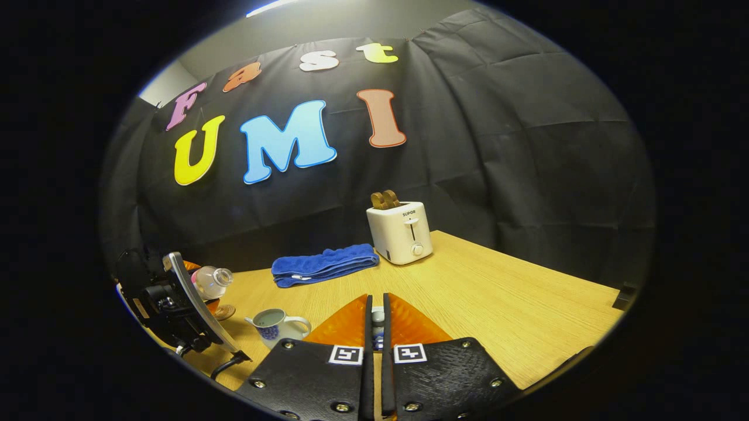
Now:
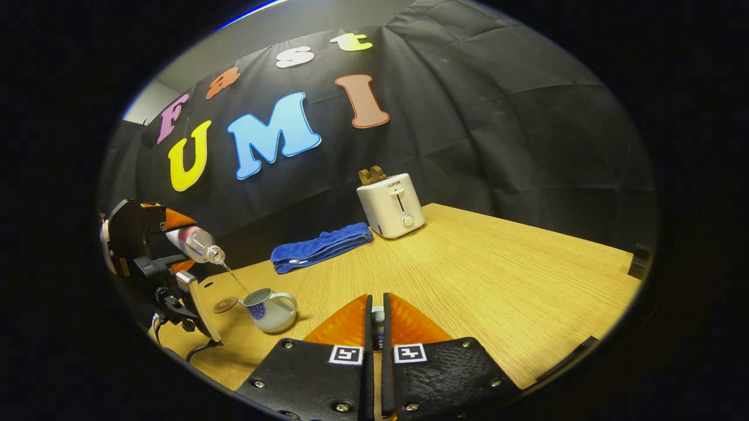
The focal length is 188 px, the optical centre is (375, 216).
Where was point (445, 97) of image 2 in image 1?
[463, 125]
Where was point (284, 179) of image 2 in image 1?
[293, 190]
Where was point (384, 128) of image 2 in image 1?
[399, 150]
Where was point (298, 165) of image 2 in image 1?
[309, 178]
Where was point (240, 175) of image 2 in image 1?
[247, 179]
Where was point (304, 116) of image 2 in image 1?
[322, 127]
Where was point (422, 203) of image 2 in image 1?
[430, 232]
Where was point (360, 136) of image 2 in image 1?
[375, 155]
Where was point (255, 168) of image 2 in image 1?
[264, 174]
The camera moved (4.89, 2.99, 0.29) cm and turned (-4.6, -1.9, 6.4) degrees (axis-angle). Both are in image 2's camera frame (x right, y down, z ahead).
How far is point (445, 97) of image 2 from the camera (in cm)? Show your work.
Match in image 1: (463, 125)
Lens distortion: too large to triangulate
Depth by eye ≈ 57.3 cm
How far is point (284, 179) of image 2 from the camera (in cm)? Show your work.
Match in image 1: (293, 190)
Lens distortion: too large to triangulate
Depth by eye ≈ 61.8 cm
